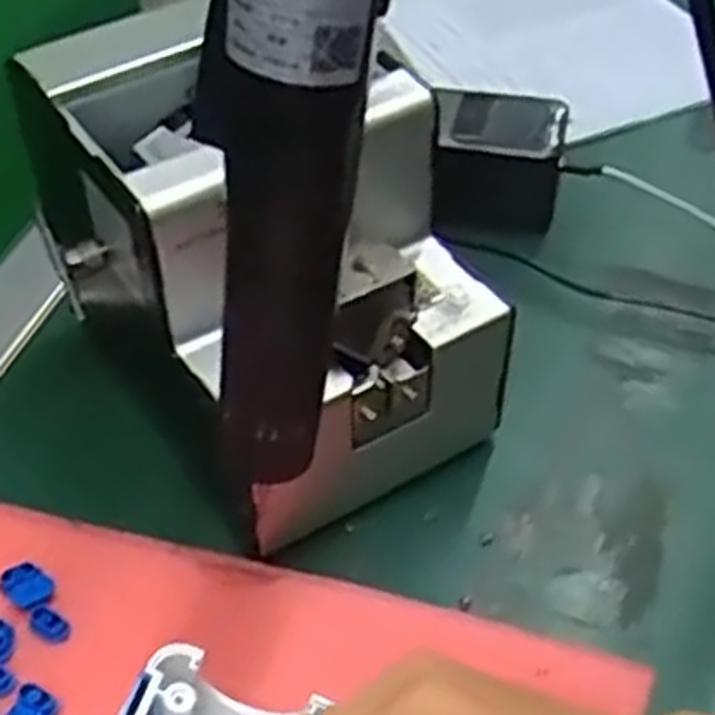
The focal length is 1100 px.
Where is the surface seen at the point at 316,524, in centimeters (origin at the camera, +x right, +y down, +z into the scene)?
(-1.7, 6.8, 44.5)

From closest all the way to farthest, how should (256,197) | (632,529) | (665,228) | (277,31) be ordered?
1. (277,31)
2. (256,197)
3. (632,529)
4. (665,228)

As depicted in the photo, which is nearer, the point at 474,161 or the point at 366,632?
the point at 366,632

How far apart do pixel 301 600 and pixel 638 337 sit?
224 millimetres

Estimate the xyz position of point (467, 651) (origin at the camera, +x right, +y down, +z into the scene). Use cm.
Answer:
(4.1, 10.9, 40.1)

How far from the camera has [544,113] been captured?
593 millimetres

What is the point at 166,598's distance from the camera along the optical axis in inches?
16.43

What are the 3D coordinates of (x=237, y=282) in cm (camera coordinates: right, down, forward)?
(-3.6, -2.2, 32.8)

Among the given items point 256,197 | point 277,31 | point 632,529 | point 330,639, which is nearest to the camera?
point 277,31

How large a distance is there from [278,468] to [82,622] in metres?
0.12

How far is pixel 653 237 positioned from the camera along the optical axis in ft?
1.89

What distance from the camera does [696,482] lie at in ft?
1.68

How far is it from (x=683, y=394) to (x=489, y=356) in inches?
4.99

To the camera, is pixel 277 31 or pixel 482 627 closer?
pixel 277 31

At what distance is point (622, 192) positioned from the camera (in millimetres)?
582

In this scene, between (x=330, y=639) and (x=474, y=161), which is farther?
(x=474, y=161)

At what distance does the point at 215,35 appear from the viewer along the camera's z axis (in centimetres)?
27.9

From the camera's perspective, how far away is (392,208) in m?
0.46

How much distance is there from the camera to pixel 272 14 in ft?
0.85

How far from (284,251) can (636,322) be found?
0.27 meters

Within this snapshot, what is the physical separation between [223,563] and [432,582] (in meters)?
0.08

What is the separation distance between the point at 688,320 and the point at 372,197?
180mm

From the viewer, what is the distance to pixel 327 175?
30.3 centimetres
